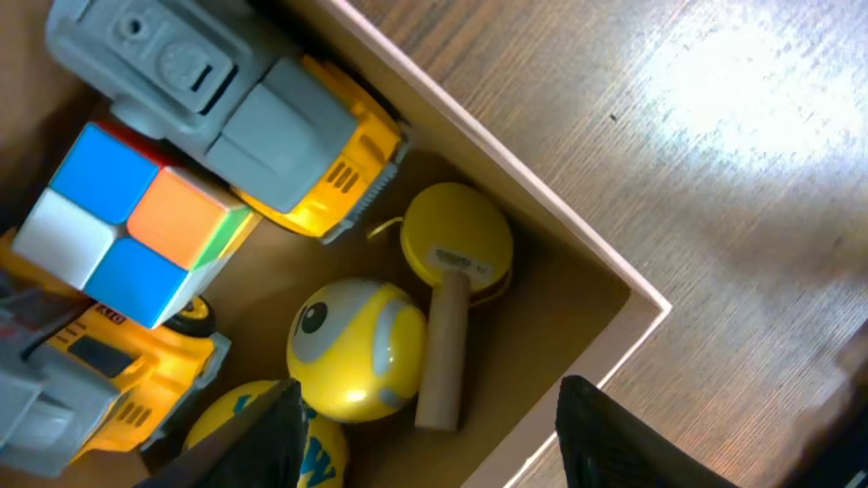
the yellow ball located at 357,332 width, estimated: 5.1 cm
